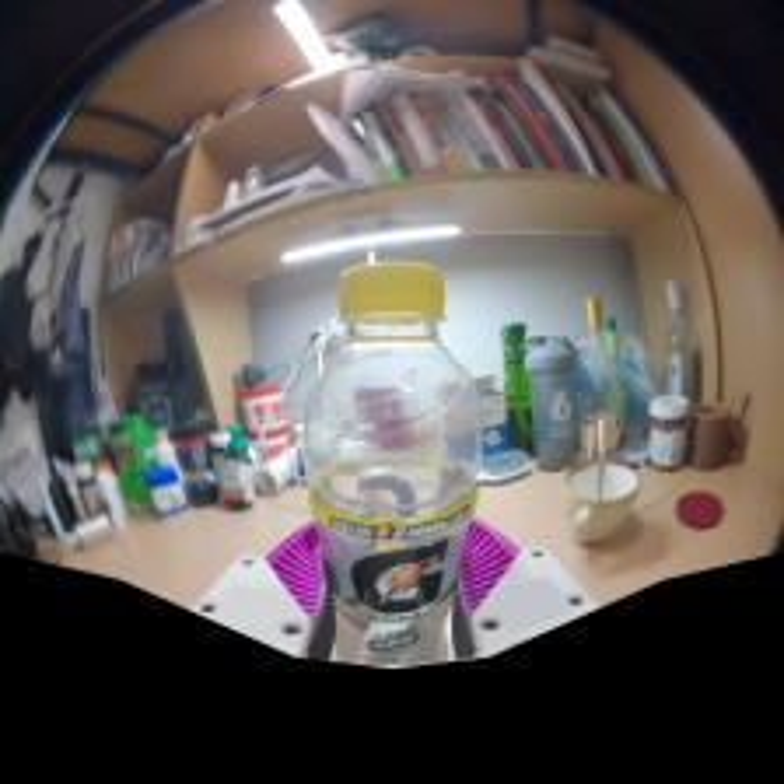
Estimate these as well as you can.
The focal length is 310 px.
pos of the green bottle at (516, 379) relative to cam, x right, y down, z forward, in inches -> (9.0, -0.8, 21.4)
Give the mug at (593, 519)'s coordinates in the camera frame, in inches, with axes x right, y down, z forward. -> (7.7, 5.0, 9.1)
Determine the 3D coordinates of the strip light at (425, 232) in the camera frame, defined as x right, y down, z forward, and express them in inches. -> (2.1, -10.4, 18.3)
